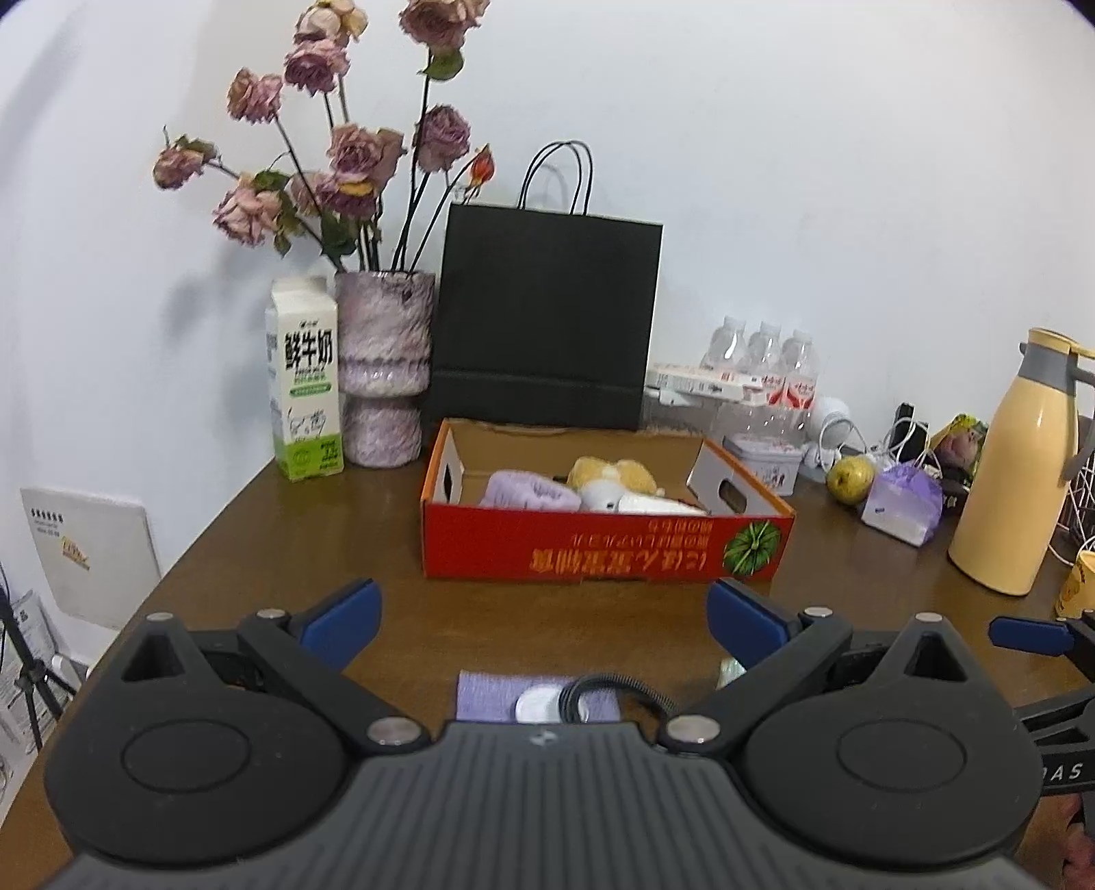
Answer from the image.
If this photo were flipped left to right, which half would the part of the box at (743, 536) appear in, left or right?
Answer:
left
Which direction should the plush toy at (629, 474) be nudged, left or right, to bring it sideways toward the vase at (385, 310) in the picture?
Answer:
left
